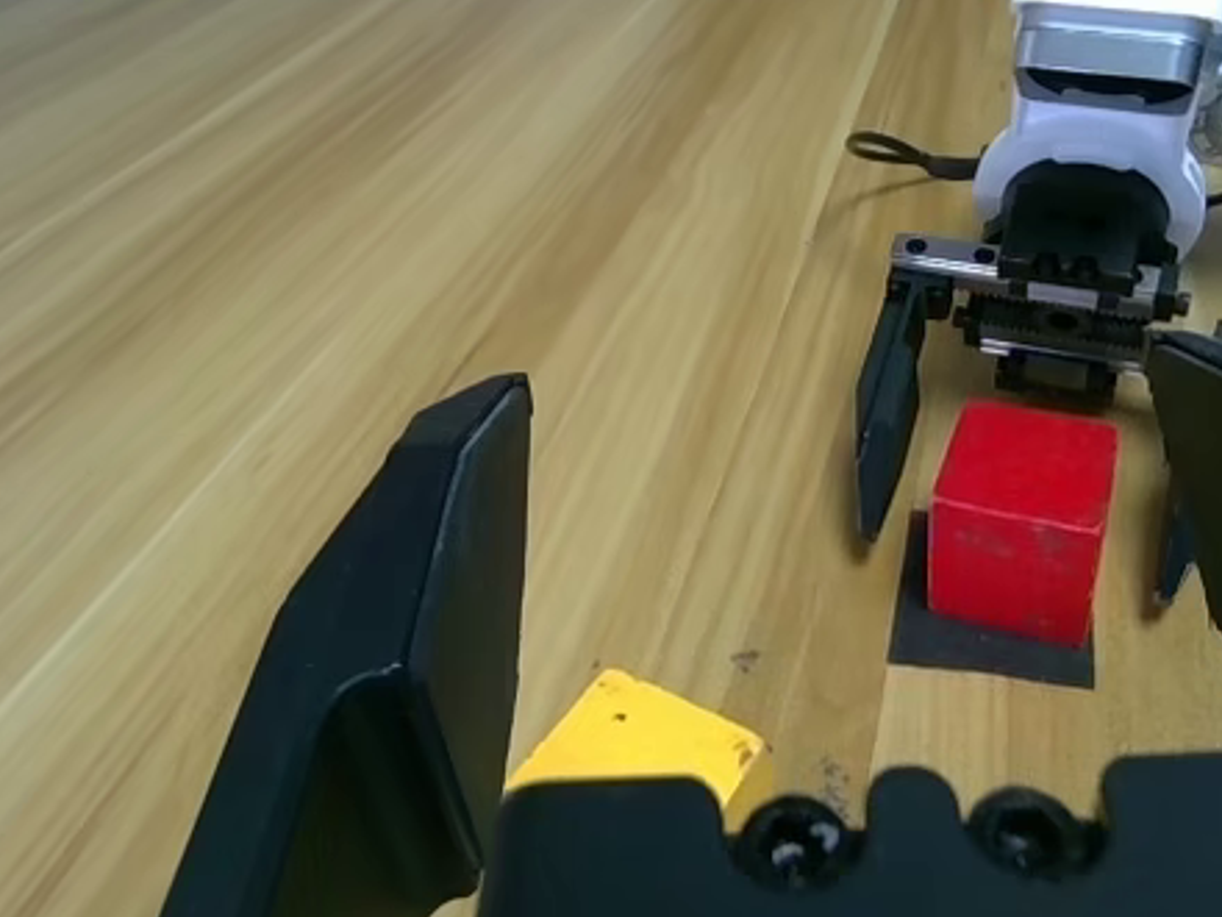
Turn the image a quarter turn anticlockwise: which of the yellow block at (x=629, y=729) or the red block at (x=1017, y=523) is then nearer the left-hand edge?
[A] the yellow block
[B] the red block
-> [B]
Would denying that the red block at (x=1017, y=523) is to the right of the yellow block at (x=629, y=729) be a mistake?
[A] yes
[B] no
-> [A]
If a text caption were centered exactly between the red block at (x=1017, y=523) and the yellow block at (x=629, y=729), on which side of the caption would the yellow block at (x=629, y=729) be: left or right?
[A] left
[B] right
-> [A]
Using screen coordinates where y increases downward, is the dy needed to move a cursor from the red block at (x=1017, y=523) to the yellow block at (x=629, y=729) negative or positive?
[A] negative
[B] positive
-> [B]
